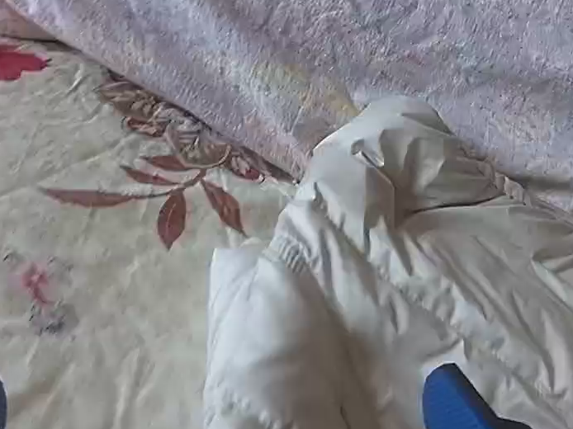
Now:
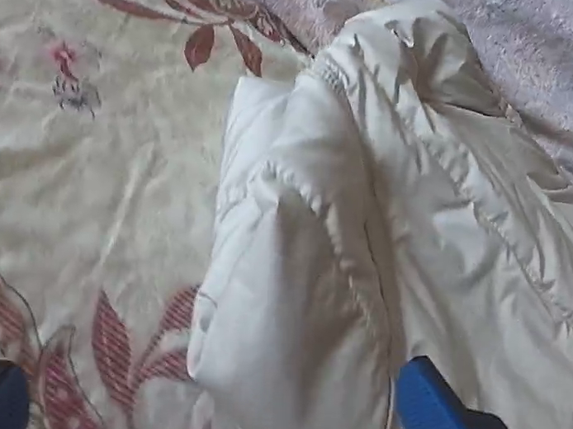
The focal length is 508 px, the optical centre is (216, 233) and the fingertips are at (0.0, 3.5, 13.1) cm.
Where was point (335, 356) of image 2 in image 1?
out of view
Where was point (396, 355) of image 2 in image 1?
out of view
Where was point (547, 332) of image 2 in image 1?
out of view
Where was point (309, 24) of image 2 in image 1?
[284, 149]
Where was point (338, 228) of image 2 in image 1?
out of view
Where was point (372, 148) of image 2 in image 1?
[343, 316]
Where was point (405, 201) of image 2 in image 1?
[386, 365]
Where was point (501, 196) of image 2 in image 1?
[494, 321]
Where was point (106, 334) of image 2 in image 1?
out of view
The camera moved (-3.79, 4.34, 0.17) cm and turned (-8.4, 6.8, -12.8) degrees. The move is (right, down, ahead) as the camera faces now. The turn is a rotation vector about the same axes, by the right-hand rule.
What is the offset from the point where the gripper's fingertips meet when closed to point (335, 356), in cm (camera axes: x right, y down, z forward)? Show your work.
Match in image 1: out of view, so can't triangulate
Depth by eye ≈ 13.7 cm
Right of the camera ≈ 3.3 cm
Down from the camera ≈ 3.5 cm
From the fingertips = (right, down, depth) − fingertips = (3.3, 3.5, 13.7) − (0.0, 3.5, 13.1) = (3.3, 0.0, 0.6) cm
Between the fingers? maybe
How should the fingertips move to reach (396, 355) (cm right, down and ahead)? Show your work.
Match in image 1: out of view, so can't triangulate
Depth by eye ≈ 14.5 cm
Right of the camera ≈ 5.5 cm
Down from the camera ≈ 3.7 cm
From the fingertips = (right, down, depth) − fingertips = (5.5, 3.7, 14.5) − (0.0, 3.5, 13.1) = (5.5, 0.2, 1.4) cm
Between the fingers? no
